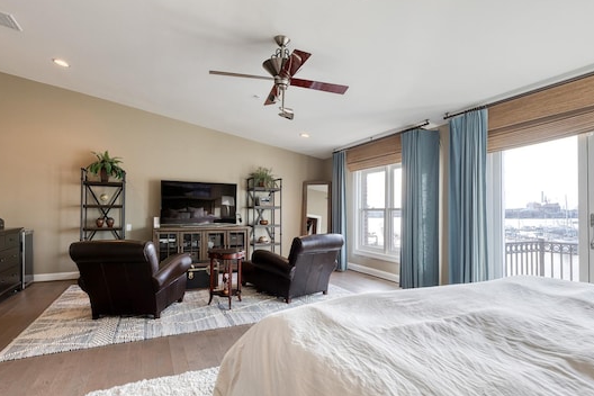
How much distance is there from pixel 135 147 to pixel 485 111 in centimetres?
550

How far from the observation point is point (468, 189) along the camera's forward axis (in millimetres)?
3784

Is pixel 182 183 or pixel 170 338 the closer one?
pixel 170 338

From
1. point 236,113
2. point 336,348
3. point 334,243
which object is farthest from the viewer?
point 236,113

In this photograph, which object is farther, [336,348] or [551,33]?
[551,33]

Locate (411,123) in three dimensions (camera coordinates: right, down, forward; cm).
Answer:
(172, -112, 465)

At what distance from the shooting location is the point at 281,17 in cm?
258

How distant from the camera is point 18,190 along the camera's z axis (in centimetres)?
482

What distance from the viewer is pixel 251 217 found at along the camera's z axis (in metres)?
6.58

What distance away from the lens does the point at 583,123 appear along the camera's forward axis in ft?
9.34

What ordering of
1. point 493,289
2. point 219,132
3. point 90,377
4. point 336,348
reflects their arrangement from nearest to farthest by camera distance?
1. point 336,348
2. point 493,289
3. point 90,377
4. point 219,132

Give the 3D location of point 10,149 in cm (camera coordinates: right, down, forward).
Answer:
(-445, -76, 478)

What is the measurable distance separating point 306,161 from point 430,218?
3.47 metres

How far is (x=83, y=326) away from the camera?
301 cm

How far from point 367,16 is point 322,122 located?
8.36 ft

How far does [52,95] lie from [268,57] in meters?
4.04

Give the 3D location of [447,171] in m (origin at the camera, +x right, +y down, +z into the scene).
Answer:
(2.13, -0.37, 4.36)

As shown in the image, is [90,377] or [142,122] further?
[142,122]

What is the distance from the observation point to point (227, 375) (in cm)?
134

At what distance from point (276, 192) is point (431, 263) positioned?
142 inches

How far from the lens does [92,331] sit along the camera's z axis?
2906 mm

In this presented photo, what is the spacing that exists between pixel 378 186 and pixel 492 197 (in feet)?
7.68

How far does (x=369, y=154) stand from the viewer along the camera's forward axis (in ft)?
18.7
